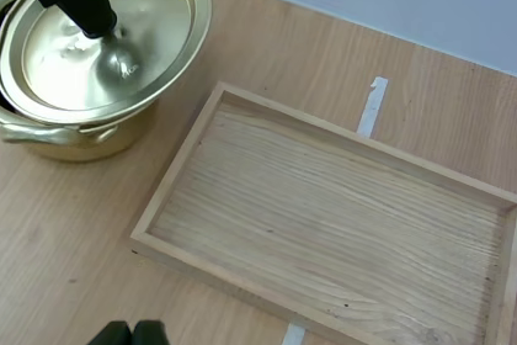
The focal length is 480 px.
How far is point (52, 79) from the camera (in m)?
0.34
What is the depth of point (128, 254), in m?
0.36
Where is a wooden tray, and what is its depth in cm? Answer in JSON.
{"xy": [334, 233], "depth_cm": 36.0}
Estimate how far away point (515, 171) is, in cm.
39.8
